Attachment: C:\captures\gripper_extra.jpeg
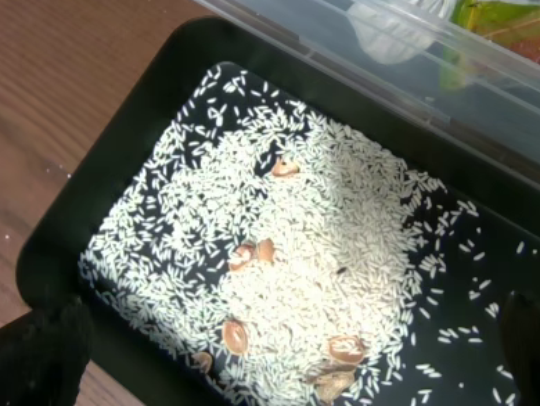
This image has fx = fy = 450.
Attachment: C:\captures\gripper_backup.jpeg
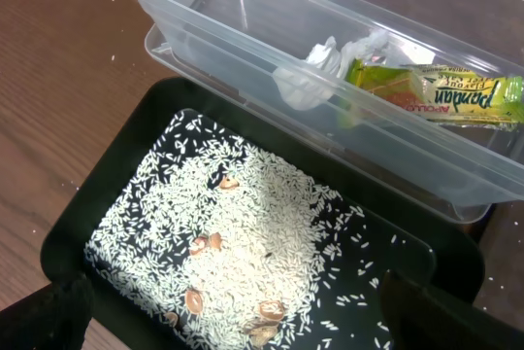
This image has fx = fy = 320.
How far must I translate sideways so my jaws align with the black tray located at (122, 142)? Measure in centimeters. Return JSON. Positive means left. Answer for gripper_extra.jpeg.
{"left_cm": 9.8}
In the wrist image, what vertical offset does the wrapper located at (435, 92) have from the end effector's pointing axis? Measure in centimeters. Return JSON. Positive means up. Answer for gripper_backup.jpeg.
{"up_cm": 2.2}
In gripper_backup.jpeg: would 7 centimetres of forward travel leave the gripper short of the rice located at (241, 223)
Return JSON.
{"estimate": true}
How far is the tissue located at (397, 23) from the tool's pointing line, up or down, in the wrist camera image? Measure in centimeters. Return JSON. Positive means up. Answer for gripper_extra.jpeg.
{"up_cm": 4.0}
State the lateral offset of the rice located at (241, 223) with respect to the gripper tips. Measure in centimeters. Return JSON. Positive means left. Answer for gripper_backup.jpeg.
{"left_cm": -0.7}
